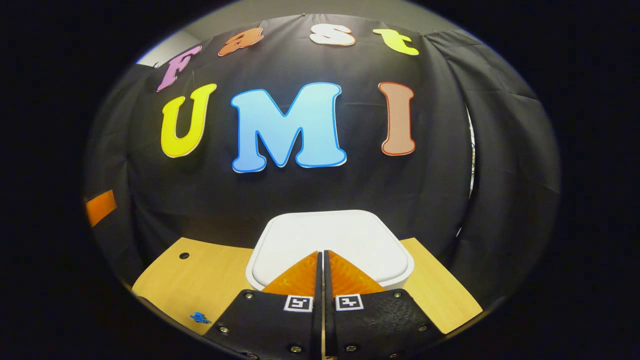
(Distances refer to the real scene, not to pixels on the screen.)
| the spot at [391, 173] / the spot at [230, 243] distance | 68.8 cm |
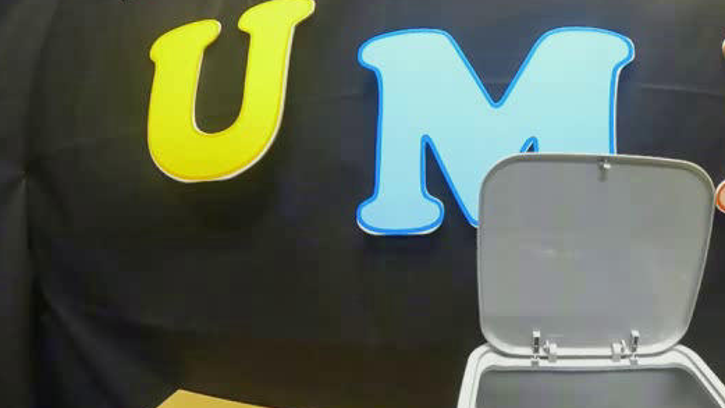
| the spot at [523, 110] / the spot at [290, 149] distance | 31.2 cm |
